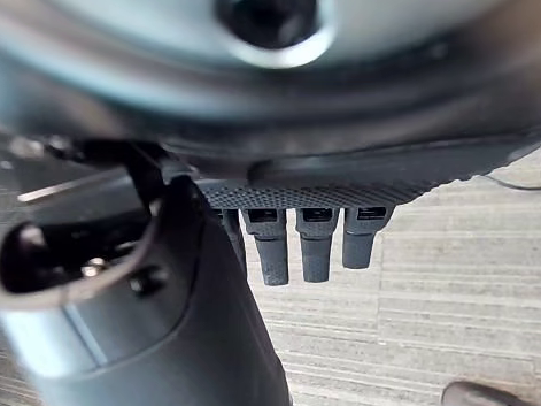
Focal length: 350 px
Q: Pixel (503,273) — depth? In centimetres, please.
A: 52.7 cm
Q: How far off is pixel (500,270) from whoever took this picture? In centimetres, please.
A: 52.9 cm
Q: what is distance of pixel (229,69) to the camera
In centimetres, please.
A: 5.2 cm
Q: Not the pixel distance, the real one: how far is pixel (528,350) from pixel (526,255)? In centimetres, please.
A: 14.6 cm
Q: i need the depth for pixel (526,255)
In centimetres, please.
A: 51.9 cm
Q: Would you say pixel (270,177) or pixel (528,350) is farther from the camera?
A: pixel (528,350)
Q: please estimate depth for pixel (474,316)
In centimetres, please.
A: 52.9 cm
